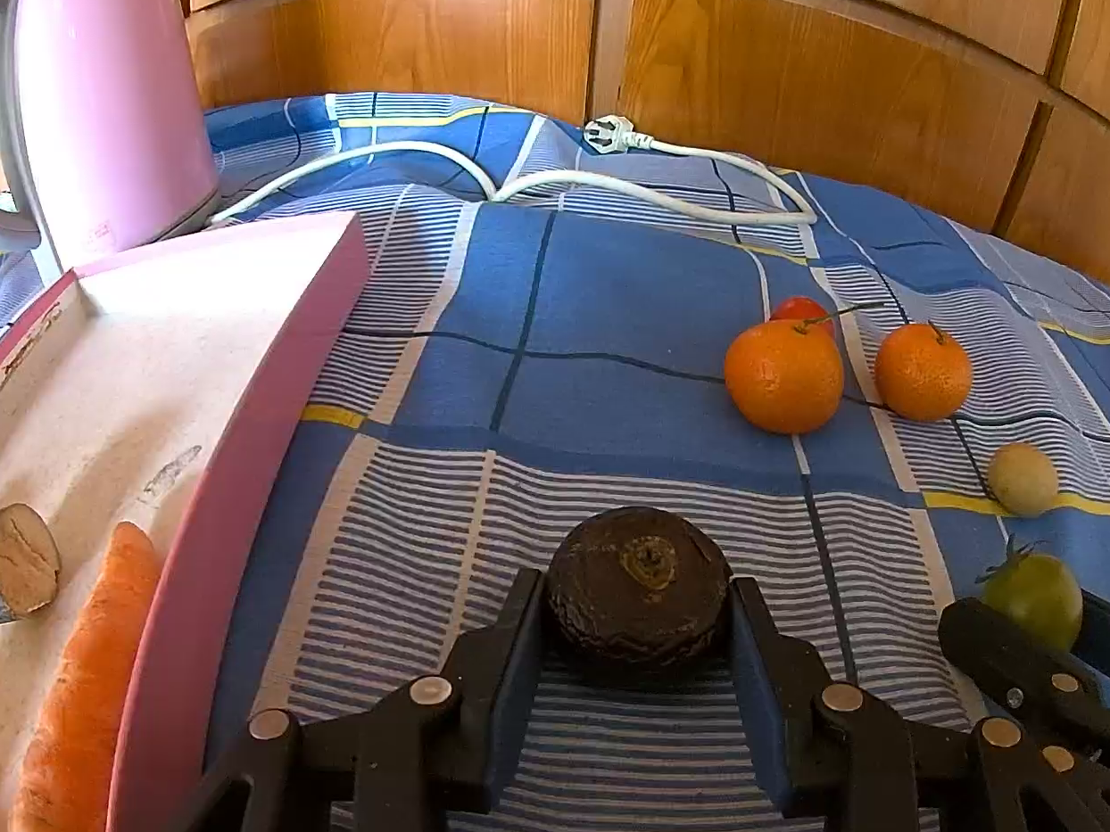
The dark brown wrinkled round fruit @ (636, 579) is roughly 3.6 cm across.
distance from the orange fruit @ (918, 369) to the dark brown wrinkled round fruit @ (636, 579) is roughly 13.4 cm
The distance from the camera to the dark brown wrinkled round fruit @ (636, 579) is 10.9 cm.
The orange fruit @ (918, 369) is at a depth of 17.7 cm.
